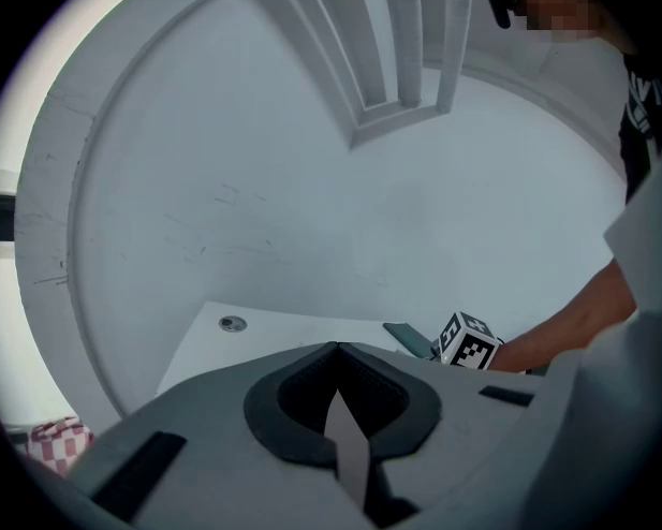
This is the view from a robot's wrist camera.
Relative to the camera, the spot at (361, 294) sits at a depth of 81.7 centimeters.
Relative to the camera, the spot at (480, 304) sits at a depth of 58.4 centimeters.
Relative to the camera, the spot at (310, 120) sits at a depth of 50.1 centimeters.
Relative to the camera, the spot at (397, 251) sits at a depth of 74.8 centimeters.
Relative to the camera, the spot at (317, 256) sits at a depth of 91.4 centimeters.
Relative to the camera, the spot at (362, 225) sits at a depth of 81.8 centimeters.
